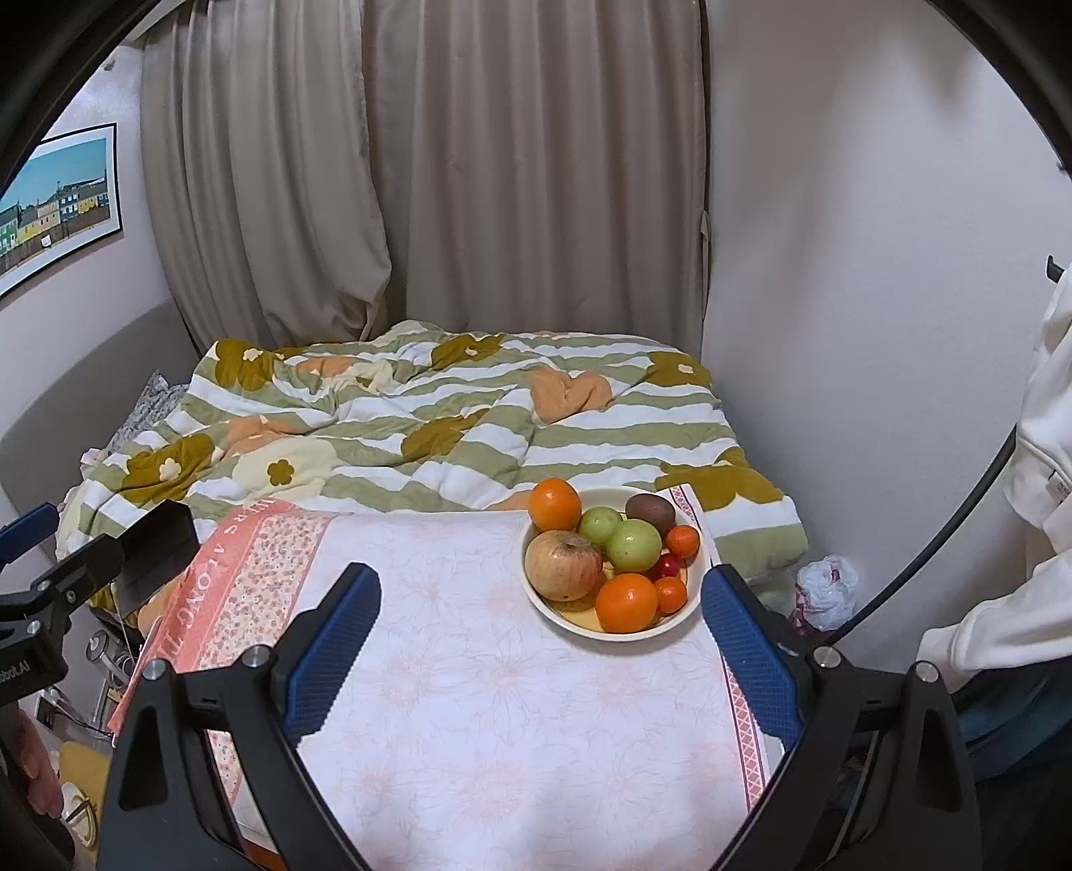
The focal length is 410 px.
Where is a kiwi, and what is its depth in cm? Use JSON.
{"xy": [645, 506], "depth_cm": 42.6}
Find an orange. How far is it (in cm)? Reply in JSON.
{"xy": [627, 603], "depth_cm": 33.7}
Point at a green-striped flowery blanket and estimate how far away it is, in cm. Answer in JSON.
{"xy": [419, 419], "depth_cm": 97.7}
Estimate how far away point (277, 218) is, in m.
1.036
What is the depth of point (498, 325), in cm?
149.9
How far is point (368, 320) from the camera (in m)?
1.328
